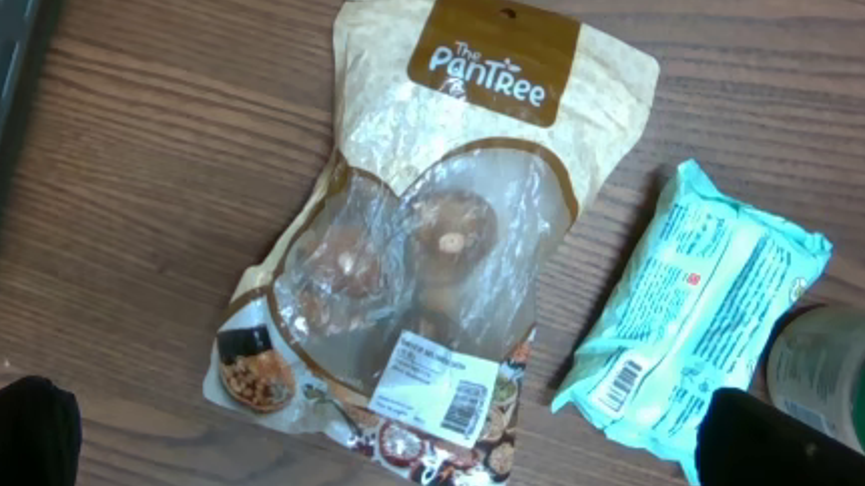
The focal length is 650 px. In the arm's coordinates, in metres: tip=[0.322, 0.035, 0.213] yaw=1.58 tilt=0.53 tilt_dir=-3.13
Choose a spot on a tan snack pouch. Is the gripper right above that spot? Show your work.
Tan snack pouch: at (492, 97)
Spot straight below the gripper: (380, 298)
Error right in the picture ~ 0.049 m
Error up in the picture ~ 0.089 m
Picture right, in the arm's axes = (cos(yaw), sin(yaw)) = (cos(1.58), sin(1.58)) = (-0.009, 1.000)
Picture up, in the arm's axes = (-sin(yaw), cos(yaw)) = (-1.000, -0.009)
Move = error right * picture right + error up * picture up = 0.049 * (-0.009, 1.000) + 0.089 * (-1.000, -0.009) = (-0.089, 0.048) m
New position = tip + move = (0.322, 0.035) + (-0.089, 0.048) = (0.233, 0.083) m
Length of the move = sqrt((-0.089)**2 + 0.048**2) = 0.101 m
Lined up (within 0.02 m)? 0.101 >= 0.02, so no
